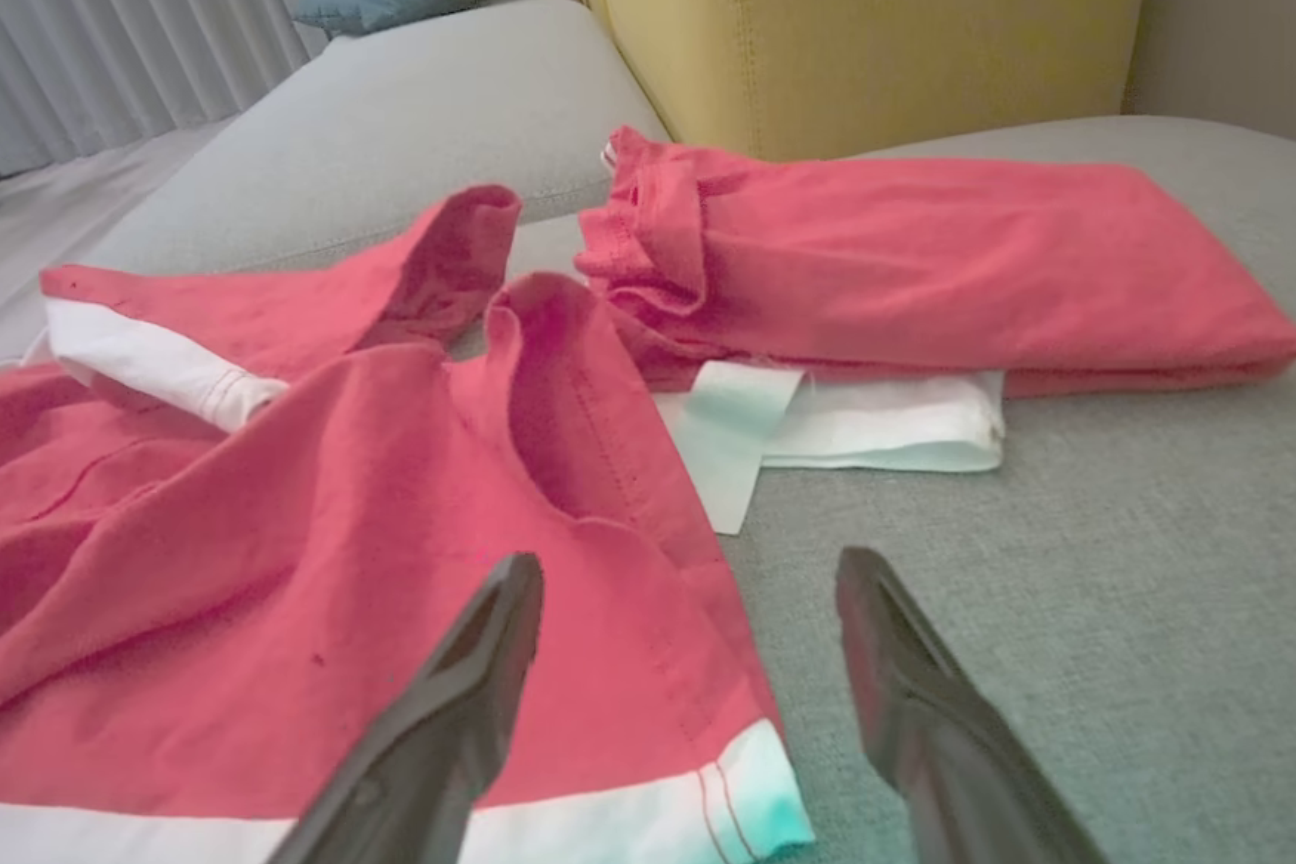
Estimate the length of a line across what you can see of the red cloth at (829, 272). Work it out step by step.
Physical size ≈ 19.5 cm
Edge pixels: (582, 254), (1276, 306)
Size in pixels = √((1276 − 582)² + (306 − 254)²) = 696 px
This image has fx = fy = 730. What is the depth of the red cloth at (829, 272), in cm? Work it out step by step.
Distance = focal length × physical size ÷ size in pixels = 730 × 19.5 ÷ 696 = 20.5 cm
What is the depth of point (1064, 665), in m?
0.151
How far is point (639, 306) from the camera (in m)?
0.215
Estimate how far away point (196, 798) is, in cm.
15.1
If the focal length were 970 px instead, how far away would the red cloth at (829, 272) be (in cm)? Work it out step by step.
Distance = focal length × physical size ÷ size in pixels = 970 × 19.5 ÷ 696 = 27.2 cm
